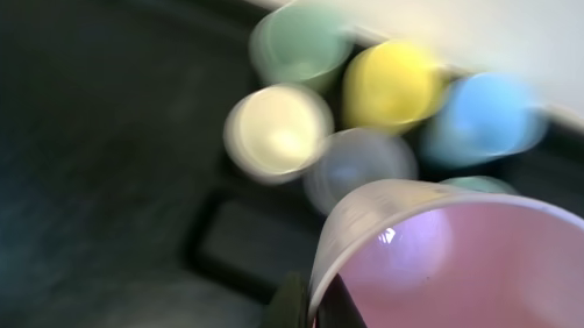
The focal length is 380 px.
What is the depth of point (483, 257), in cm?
13.5
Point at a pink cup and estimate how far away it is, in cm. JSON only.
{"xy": [500, 294], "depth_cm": 12.8}
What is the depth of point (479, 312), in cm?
13.2
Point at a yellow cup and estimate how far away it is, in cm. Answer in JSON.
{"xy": [394, 79], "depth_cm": 34.0}
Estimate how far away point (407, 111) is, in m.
0.329
